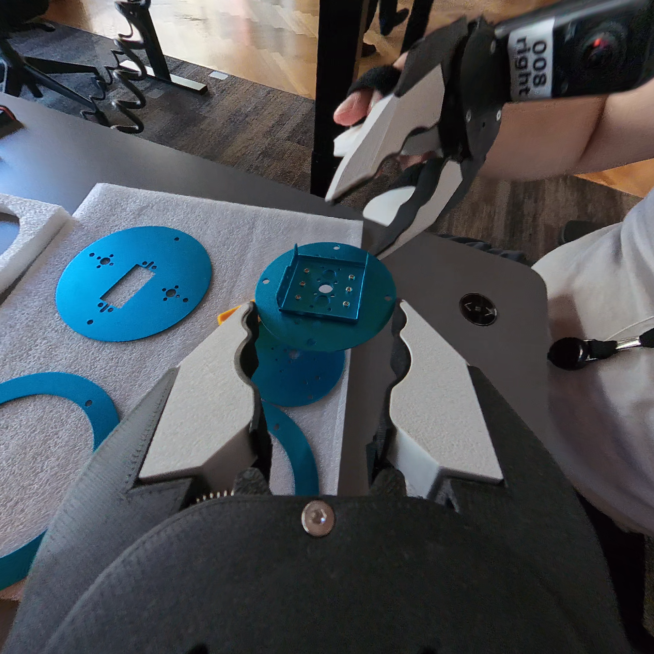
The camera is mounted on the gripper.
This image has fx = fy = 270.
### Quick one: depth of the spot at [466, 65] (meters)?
about 0.164 meters

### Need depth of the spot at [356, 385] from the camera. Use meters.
about 0.212 meters

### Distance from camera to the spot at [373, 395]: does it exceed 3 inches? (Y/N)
Y

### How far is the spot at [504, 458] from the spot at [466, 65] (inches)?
about 8.5 inches

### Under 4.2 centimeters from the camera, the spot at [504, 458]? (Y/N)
N

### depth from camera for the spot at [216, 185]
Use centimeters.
about 30.2 centimeters

